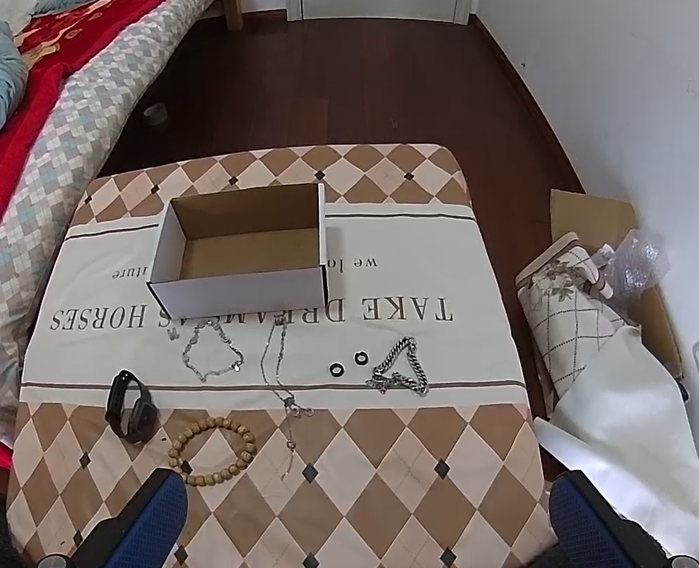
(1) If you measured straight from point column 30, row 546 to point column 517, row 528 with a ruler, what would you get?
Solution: 50.4 cm
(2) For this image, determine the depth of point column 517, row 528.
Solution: 33.3 cm
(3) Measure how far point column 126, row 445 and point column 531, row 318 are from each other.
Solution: 72.4 cm
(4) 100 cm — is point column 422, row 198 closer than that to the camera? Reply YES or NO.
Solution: YES
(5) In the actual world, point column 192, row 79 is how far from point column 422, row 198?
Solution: 156.7 cm
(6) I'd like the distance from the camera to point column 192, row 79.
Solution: 167.2 cm
